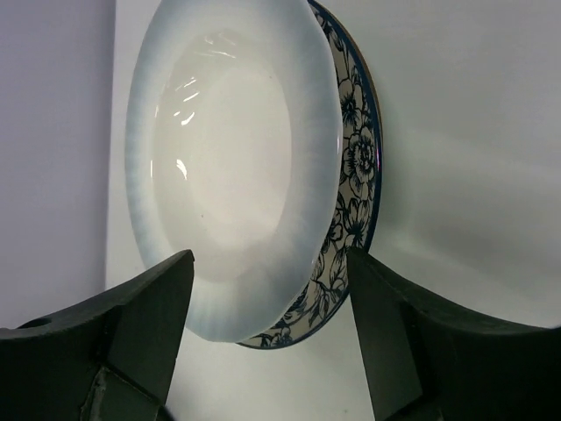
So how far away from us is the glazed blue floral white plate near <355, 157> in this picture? 15.9 centimetres
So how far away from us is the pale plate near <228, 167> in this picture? 23.6 centimetres
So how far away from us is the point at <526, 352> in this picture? 4.4 centimetres
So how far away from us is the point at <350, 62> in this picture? 15.0 centimetres
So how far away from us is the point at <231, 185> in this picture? 23.5 centimetres
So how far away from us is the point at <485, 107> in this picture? 15.1 centimetres
